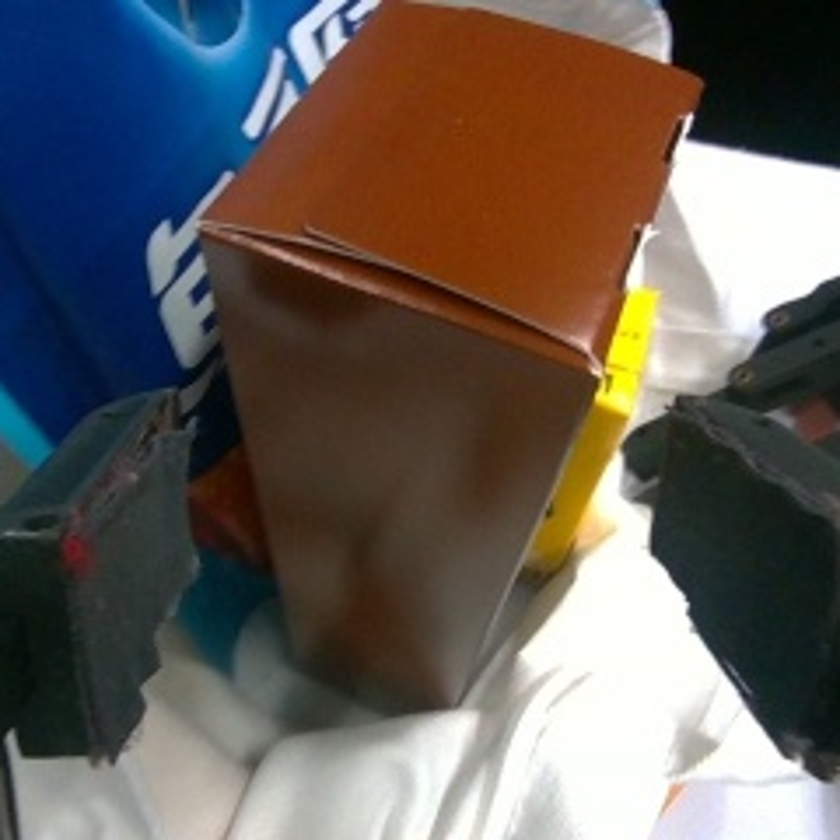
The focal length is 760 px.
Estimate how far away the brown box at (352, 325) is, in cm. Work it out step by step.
Actual size: about 5.1 cm
Edge pixels: (210, 276), (587, 407)
Size in the image = sqrt((587 - 210)^2 + (407 - 276)^2) = 399 px
Depth = focal length * actual size / size in the image = 760 * 5.1 / 399 = 9.7 cm
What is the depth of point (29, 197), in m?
0.102
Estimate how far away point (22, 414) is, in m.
0.115
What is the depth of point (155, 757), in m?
0.209
